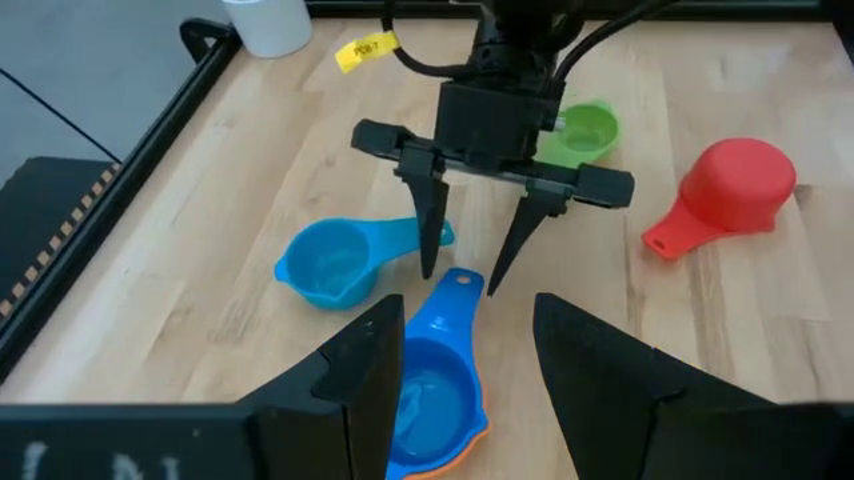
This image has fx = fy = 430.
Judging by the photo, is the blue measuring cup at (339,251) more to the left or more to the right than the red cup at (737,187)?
Left.
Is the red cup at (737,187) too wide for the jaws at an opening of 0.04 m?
Yes.
